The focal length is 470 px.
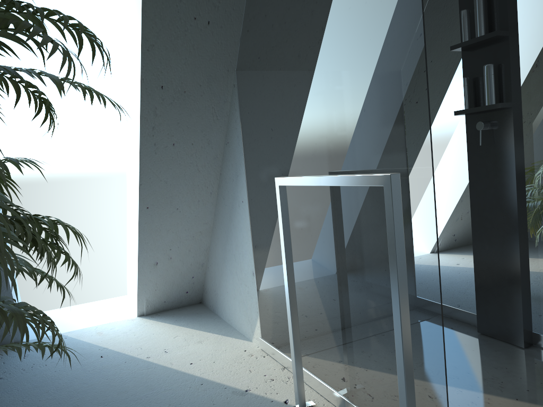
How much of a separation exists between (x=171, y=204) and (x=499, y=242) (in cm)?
165

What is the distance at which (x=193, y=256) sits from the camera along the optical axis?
2.92 meters

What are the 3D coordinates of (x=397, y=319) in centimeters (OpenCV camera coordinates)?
(31, 28, 115)

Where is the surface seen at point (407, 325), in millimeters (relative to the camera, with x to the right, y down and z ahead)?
(333, 298, 1152)

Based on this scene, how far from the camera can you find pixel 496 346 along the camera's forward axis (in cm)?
214

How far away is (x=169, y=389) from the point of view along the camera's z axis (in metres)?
2.00

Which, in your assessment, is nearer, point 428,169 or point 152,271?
point 428,169

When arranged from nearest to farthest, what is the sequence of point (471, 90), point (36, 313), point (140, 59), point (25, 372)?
point (36, 313), point (140, 59), point (471, 90), point (25, 372)

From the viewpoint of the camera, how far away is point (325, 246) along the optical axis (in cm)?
167

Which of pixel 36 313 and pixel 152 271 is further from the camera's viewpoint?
pixel 152 271

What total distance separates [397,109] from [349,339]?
80 centimetres

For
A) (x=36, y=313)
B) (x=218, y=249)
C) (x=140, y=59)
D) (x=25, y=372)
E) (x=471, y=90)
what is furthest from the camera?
(x=218, y=249)

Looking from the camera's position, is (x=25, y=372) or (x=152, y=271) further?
(x=152, y=271)

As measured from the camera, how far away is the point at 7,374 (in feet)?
7.61

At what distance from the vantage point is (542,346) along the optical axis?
81.0 inches

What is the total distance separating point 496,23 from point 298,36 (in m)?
0.95

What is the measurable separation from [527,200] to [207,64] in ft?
5.05

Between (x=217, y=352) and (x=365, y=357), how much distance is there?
1027 mm

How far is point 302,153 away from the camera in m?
1.74

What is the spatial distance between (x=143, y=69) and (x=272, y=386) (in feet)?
4.76

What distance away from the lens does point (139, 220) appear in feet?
8.42

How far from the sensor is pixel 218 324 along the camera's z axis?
9.09 feet

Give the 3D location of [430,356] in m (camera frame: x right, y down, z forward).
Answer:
(0.42, 0.41, 1.25)
